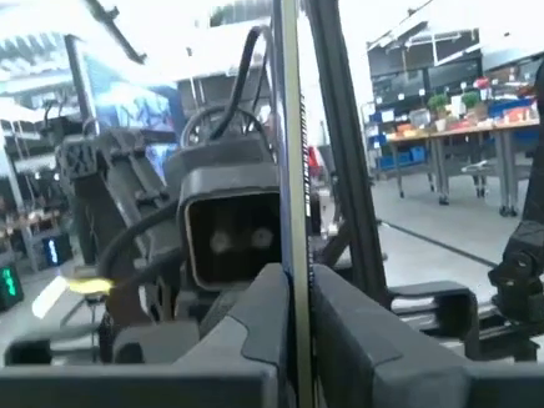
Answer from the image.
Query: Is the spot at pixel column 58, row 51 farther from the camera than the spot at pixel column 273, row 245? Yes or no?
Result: yes
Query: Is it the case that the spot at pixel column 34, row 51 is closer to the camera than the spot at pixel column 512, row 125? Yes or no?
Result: no
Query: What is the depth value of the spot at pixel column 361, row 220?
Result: 55 cm
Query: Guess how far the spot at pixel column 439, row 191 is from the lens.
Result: 517 cm
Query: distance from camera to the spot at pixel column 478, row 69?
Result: 519 cm
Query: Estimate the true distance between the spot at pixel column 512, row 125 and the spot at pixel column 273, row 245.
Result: 437 cm
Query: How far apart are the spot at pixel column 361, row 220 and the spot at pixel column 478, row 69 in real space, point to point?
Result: 554 cm
